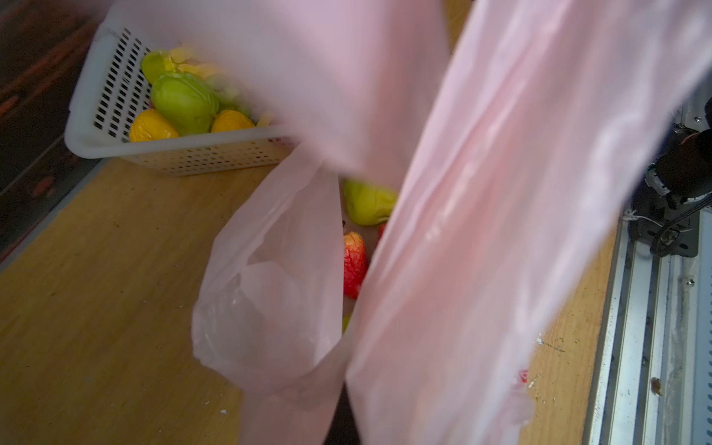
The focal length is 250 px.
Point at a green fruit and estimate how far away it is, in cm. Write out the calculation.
Position in the image: (184, 99)
Edge pixels: (167, 119), (205, 84)
Size in the image = sqrt((205 - 167)**2 + (119 - 84)**2) = 52 px
Physical size ~ 5.8 cm
Depth = focal length * physical size / size in the image = 250 * 5.8 / 52 = 27.9 cm
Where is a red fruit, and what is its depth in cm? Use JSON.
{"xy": [354, 247], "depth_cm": 28.0}
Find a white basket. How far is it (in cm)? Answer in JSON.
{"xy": [112, 90], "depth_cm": 31.6}
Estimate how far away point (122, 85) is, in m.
0.332
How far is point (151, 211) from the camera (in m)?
0.354
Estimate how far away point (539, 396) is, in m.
0.272
